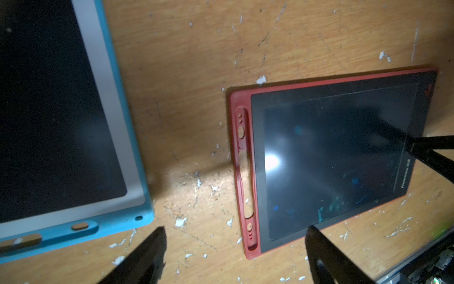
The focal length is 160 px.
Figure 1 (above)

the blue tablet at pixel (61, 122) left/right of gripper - left
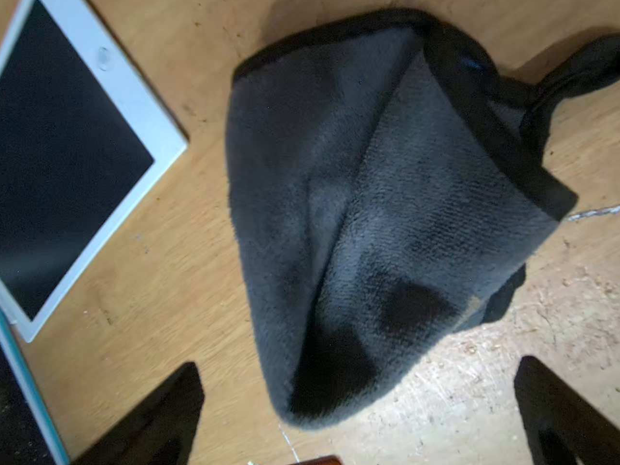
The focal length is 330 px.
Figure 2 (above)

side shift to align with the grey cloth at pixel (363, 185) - right by 0.7 cm
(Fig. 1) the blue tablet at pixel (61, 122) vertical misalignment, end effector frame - up by 5.9 cm
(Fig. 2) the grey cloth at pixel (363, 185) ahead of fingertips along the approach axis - 6.7 cm
